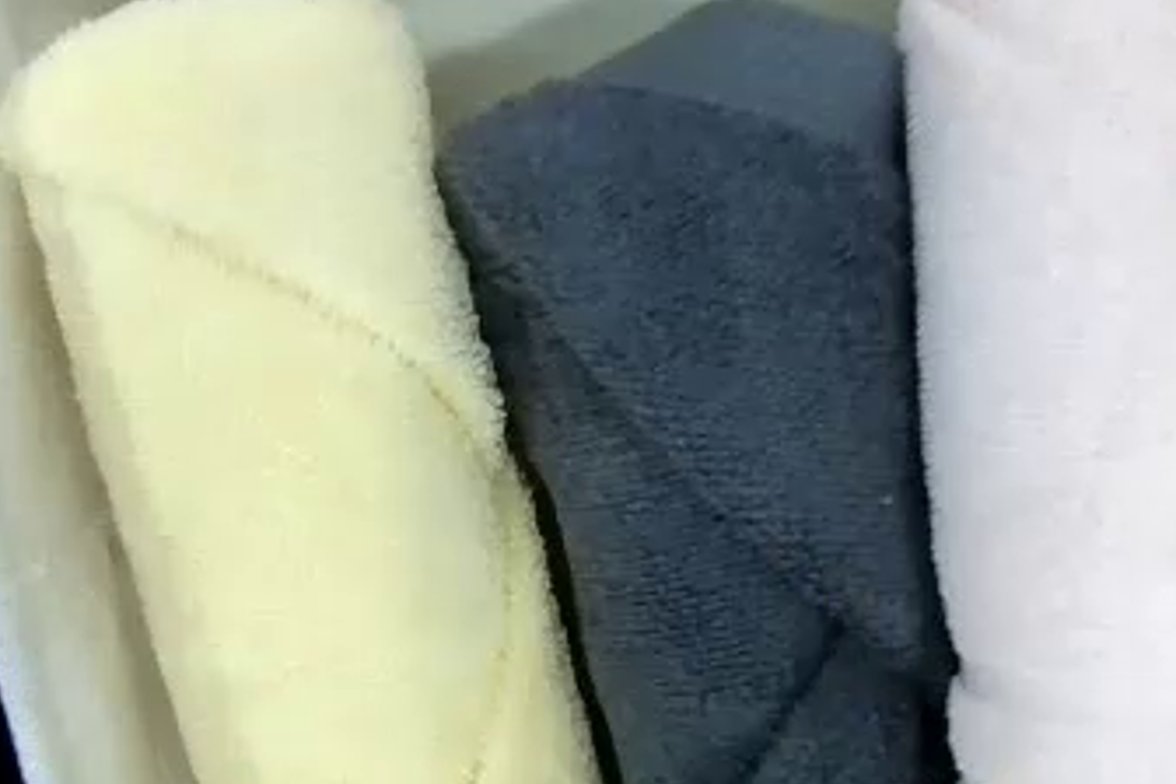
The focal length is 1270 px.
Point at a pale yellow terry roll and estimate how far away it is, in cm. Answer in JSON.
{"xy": [218, 148], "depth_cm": 17.8}
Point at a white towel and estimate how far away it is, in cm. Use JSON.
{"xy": [1139, 201], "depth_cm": 15.2}
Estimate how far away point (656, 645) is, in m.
0.209
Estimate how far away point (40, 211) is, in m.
0.179
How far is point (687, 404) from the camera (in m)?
0.199
